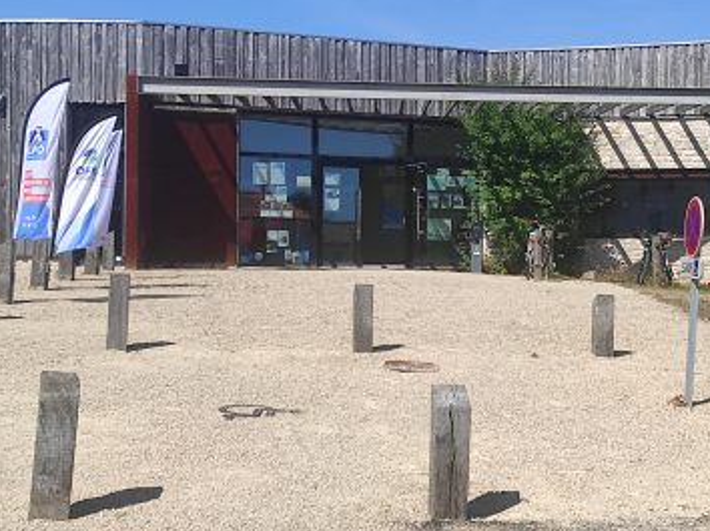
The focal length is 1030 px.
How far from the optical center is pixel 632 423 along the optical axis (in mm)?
8763

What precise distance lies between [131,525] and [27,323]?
7050 millimetres

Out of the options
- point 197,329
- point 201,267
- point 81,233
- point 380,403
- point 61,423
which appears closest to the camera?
point 61,423

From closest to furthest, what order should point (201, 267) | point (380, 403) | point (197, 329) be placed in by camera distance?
point (380, 403) → point (197, 329) → point (201, 267)

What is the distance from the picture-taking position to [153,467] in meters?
7.33

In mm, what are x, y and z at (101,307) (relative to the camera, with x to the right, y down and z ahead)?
(-3363, 557, 14100)

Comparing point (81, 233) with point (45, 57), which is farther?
point (45, 57)

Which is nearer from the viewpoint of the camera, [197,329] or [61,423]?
[61,423]

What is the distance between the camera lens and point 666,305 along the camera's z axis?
15.8 meters

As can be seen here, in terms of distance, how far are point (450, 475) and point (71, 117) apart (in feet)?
58.2

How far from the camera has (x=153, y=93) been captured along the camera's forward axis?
19.5 meters

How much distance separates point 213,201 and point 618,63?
31.4 feet

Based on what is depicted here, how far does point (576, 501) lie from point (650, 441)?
5.56 ft

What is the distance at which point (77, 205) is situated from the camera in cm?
1645

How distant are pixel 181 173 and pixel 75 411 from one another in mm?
14585

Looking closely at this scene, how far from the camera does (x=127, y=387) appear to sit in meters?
9.53

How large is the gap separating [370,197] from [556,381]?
38.7 ft

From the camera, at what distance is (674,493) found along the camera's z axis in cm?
701

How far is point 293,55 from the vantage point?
2284 centimetres

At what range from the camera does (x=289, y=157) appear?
21.0 meters

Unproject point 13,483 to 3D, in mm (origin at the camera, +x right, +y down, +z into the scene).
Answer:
(-2214, 1419, 6955)

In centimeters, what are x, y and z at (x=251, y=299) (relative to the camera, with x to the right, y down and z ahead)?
(-148, 49, 1514)
